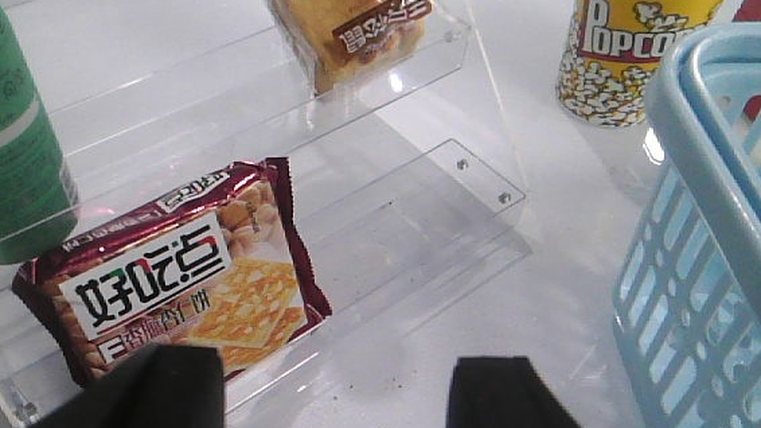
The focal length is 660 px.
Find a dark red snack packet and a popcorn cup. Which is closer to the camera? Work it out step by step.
Dark red snack packet: at (205, 265), depth: about 33.9 cm
Popcorn cup: at (642, 0), depth: about 47.6 cm
Depths: 33.9 < 47.6
Answer: dark red snack packet
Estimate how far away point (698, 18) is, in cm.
48.3
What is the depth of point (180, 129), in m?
0.558
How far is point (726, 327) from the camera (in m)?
0.305
